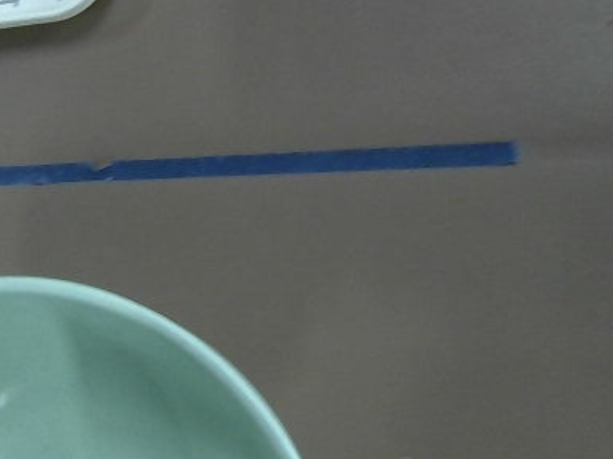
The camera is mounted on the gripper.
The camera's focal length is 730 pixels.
[request] The spot at pixel (91,173) closer than the spot at pixel (553,288)?
[reply] no
[request] What's the depth of the spot at pixel (309,249) in this frame in inches?
[reply] 12.7
[request] closer one? the spot at pixel (95,231) / the spot at pixel (533,303)
[reply] spot at pixel (533,303)
[request] Let me know the depth of the spot at pixel (441,265). Measure in inches.
[reply] 12.1
[request] Are the camera and the spot at pixel (434,151) separated by more than 5.3 inches?
[reply] yes
